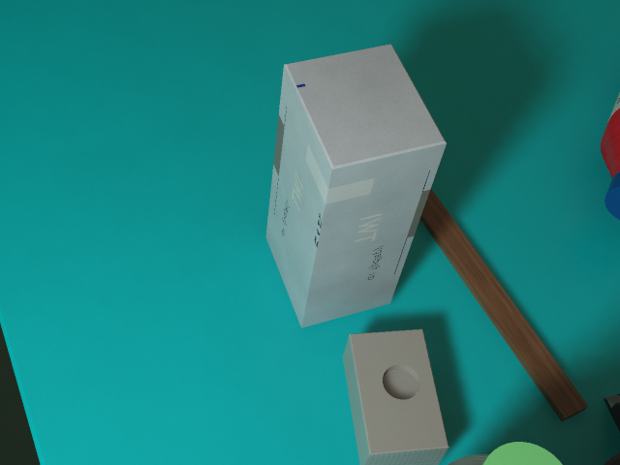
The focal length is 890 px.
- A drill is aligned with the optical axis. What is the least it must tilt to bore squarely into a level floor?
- 34°
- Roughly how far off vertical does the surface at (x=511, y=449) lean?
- 90°
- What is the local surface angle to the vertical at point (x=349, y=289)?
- 0°
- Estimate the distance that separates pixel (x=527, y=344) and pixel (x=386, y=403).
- 9.4 cm
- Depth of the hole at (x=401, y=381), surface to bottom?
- 0.6 cm
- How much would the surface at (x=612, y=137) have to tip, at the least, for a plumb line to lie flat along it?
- 13°
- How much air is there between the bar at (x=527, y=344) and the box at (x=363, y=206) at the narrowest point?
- 3.6 cm
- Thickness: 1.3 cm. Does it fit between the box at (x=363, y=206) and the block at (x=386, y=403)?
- yep
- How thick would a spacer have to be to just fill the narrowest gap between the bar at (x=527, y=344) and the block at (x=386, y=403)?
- 4.8 cm
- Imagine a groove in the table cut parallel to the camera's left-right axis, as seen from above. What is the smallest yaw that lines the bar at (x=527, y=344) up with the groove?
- 62°
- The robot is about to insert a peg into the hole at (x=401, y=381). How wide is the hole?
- 1.8 cm
